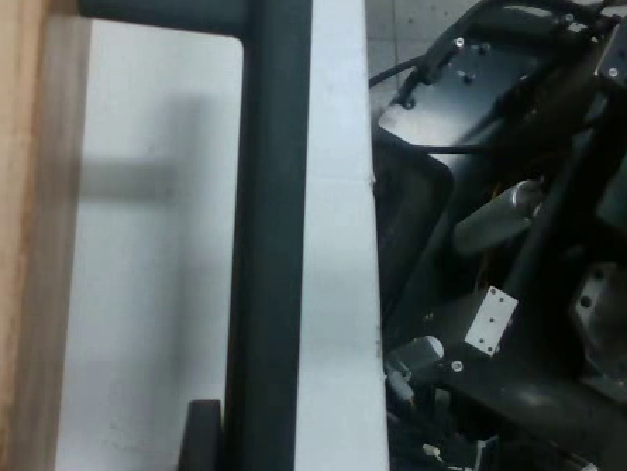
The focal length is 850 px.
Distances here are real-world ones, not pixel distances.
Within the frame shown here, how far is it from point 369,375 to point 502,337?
0.318 m

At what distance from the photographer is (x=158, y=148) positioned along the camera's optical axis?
10.86 inches

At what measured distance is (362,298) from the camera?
0.283 metres

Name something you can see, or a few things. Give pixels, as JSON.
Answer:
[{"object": "handle", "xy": [271, 215]}]

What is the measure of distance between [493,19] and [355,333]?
0.604 meters

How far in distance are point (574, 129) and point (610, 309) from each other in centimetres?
13.9

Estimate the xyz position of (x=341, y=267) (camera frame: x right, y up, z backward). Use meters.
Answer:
(0.009, -0.011, -0.283)

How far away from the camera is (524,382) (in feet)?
2.183

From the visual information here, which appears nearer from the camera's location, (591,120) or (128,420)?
(128,420)

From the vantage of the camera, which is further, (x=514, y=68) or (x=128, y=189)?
(x=514, y=68)

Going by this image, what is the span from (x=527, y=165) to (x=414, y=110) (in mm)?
126

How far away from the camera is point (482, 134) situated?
0.814 meters

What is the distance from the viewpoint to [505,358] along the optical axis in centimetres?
66.3

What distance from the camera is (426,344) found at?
0.610 metres

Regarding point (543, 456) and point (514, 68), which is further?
point (514, 68)

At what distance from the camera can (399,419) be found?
2.152 ft

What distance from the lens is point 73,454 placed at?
0.251 metres

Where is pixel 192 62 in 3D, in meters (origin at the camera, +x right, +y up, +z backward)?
(-0.040, 0.057, -0.284)
